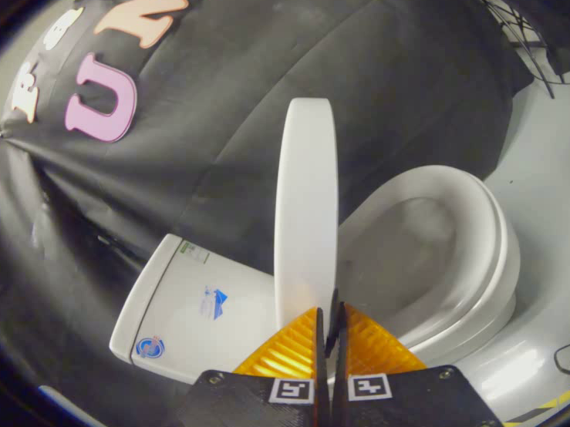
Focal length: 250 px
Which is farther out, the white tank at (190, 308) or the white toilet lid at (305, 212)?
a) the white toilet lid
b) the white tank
b
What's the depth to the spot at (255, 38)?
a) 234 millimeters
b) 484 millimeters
b
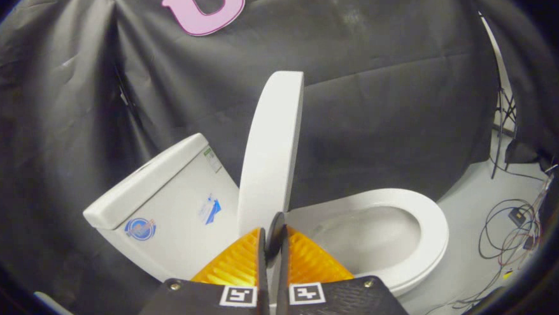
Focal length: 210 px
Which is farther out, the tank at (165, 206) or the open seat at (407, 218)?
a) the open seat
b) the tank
a
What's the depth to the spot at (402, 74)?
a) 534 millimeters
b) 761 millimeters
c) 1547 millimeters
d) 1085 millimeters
a
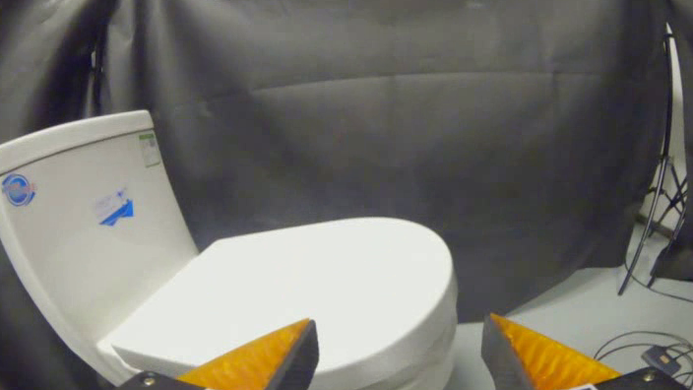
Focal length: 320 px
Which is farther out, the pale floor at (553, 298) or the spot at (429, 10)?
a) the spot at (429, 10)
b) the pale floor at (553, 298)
b
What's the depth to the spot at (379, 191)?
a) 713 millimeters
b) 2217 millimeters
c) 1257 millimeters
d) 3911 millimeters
a
